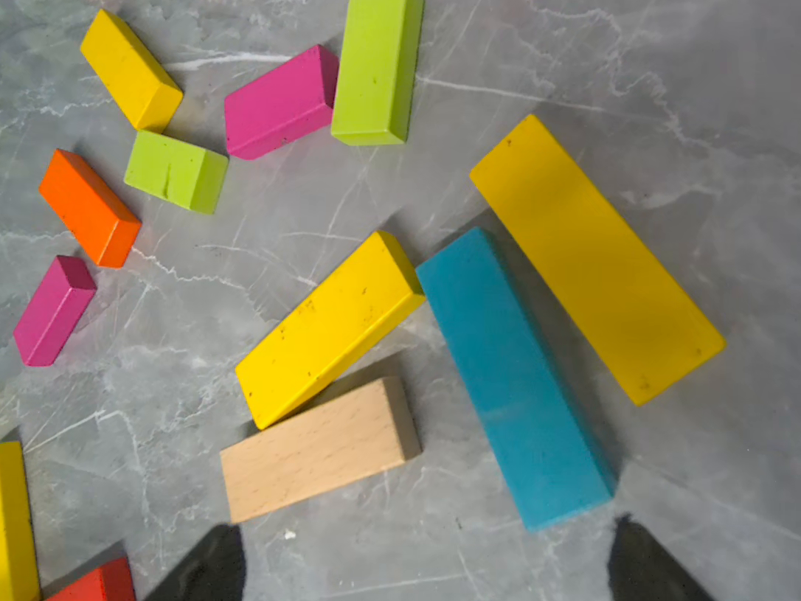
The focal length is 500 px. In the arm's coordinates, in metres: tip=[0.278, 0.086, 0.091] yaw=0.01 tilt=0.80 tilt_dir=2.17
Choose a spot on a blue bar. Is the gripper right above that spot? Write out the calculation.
Blue bar: pixel (512, 374)
Where the gripper would land: (517, 482)
Offset right in the image: about 0.000 m
Offset up in the image: about 0.031 m
Image right, in the arm's axes = (cos(yaw), sin(yaw)) = (cos(0.01), sin(0.01)) = (1.000, 0.010)
Image up, in the arm's axes = (-sin(yaw), cos(yaw)) = (-0.010, 1.000)
Move = offset right * image right + offset up * image up = 0.000 * (1.000, 0.010) + 0.031 * (-0.010, 1.000) = (0.000, 0.031) m
New position = tip + move = (0.278, 0.086) + (0.000, 0.031) = (0.278, 0.117) m
Length of the move = sqrt(0.000^2 + 0.031^2) = 0.031 m
Lined up (within 0.02 m)? 0.031 >= 0.02, so no
